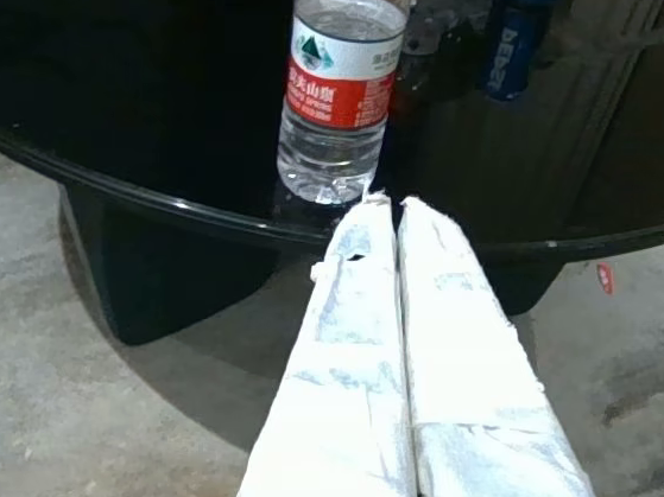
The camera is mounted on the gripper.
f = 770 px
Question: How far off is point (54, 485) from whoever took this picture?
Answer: 78.5 cm.

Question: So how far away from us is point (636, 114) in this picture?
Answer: 64.9 cm.

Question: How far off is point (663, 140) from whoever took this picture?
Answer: 62.1 cm.

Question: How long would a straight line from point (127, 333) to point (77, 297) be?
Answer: 11.1 cm.

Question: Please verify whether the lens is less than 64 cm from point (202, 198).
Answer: Yes.

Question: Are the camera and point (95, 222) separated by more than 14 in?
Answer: Yes.

